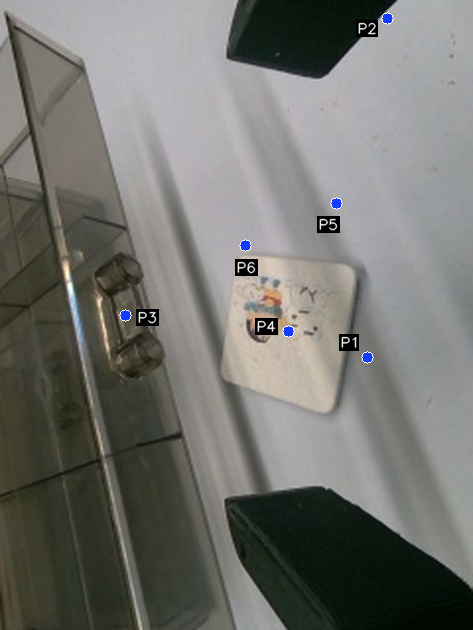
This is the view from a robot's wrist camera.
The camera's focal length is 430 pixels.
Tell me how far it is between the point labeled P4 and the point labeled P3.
76mm

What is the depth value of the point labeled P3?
122mm

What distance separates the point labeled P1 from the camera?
160mm

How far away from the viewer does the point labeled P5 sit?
168mm

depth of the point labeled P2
156mm

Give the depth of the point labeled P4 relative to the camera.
177mm

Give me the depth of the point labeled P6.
196mm

